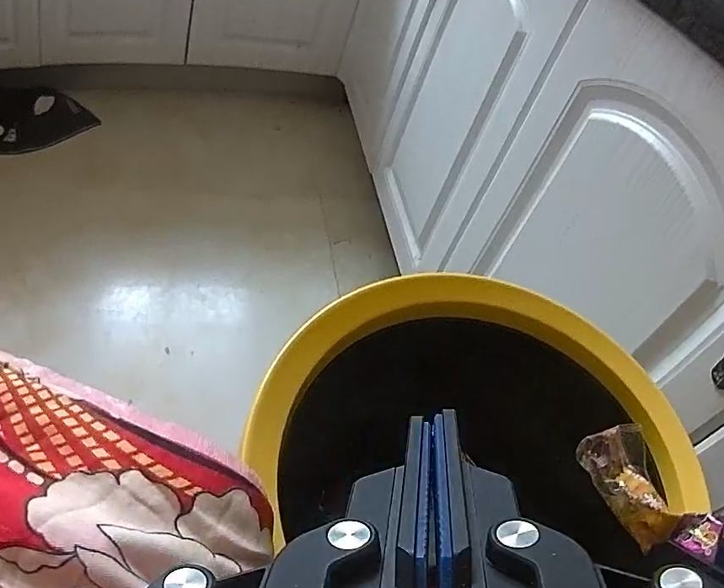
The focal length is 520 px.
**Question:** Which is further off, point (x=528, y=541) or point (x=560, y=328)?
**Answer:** point (x=560, y=328)

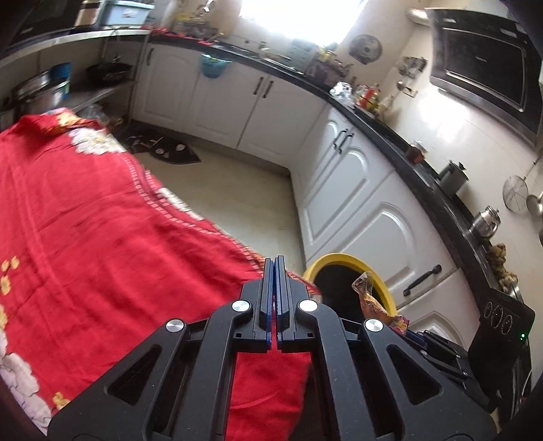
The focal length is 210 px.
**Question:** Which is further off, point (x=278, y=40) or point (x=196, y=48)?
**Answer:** point (x=278, y=40)

